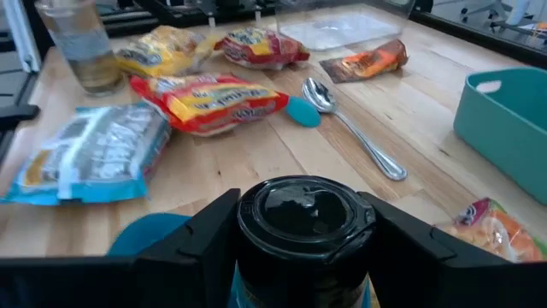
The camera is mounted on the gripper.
Operator: If they were exactly equal in size, which would fill less of the frame: the teal lid at pixel (304, 111) or the black lid at pixel (304, 213)?
Robot: the teal lid
Operator: If the camera's far clipping plane were pulled steadily inward, which of the black lid at pixel (304, 213) or the teal lid at pixel (304, 111) would get clipped first?
Robot: the teal lid
